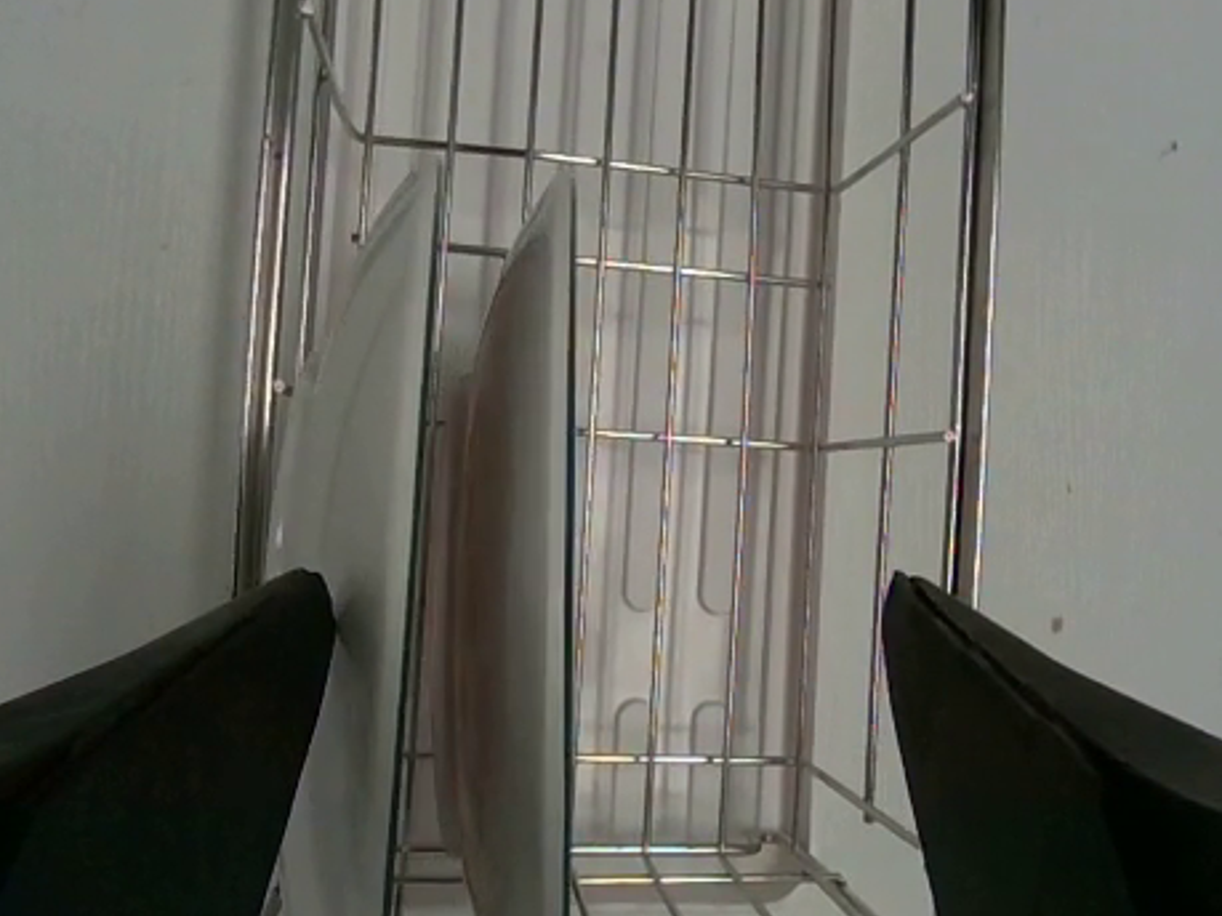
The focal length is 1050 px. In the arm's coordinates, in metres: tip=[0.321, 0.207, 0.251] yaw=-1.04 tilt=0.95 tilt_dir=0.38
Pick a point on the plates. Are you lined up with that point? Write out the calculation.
Plates: at (515, 603)
Spot straight below the gripper: (492, 559)
Error right in the image ~ -0.012 m (as if seen from straight overhead; perspective puts the point's pixel right of the landing spot)
Error up in the image ~ -0.001 m
Image right, in the arm's axes = (cos(yaw), sin(yaw)) = (cos(-1.04), sin(-1.04)) = (0.506, -0.862)
Image up, in the arm's axes = (-sin(yaw), cos(yaw)) = (0.862, 0.506)
Move = error right * image right + error up * image up = -0.012 * (0.506, -0.862) + (-0.001) * (0.862, 0.506) = (-0.007, 0.010) m
Goal = tip + move = (0.321, 0.207) + (-0.007, 0.010) = (0.314, 0.217) m
Distance to move = sqrt((-0.007)**2 + 0.010**2) = 0.012 m
Lined up (within 0.02 m)? 0.012 < 0.02, so yes
